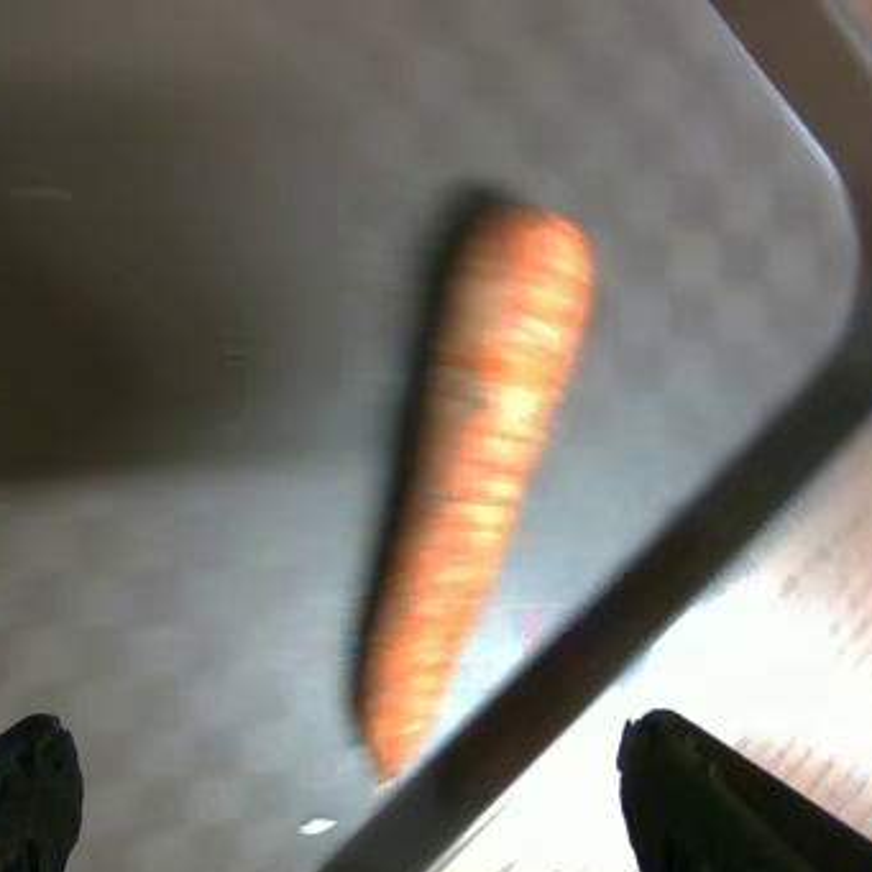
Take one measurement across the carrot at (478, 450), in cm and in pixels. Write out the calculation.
Physical span ≈ 12.8 cm
Edge pixels: (395, 776), (540, 214)
Span in the image = √((540 − 395)² + (776 − 214)²) = 580 px
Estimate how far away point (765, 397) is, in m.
0.199
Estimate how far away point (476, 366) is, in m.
0.165
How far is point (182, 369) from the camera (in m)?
0.180
